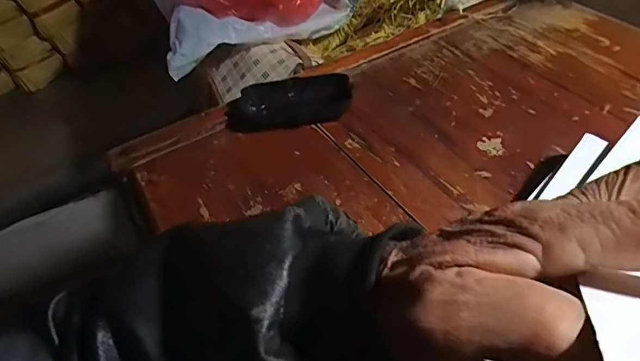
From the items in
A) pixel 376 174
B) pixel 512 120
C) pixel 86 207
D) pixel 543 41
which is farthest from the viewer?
pixel 86 207

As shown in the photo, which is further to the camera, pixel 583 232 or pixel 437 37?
pixel 437 37

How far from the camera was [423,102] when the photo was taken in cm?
43.8

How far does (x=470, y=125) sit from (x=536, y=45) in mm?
172

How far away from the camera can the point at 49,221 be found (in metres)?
1.035

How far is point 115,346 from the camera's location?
0.210 meters

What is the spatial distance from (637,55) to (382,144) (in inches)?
12.78

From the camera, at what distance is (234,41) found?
53.5 centimetres

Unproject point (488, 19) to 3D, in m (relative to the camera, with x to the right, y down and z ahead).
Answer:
(0.219, -0.209, 0.537)

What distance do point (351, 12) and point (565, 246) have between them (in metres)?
0.549

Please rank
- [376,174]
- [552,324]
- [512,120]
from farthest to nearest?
[512,120], [376,174], [552,324]

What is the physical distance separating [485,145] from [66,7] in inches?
47.26

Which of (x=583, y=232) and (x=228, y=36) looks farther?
(x=228, y=36)

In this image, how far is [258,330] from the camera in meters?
0.155

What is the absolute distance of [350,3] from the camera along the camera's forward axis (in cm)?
59.6

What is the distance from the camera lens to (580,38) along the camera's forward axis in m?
0.495

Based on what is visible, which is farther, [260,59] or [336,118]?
[260,59]

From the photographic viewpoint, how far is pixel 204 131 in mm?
420

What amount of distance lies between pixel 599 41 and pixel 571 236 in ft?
1.589

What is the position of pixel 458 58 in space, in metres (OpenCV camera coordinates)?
(0.164, -0.144, 0.488)

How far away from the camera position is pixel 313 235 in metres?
0.197

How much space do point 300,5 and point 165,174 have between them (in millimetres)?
285

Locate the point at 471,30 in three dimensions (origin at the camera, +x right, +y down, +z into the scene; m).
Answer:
(0.191, -0.189, 0.520)
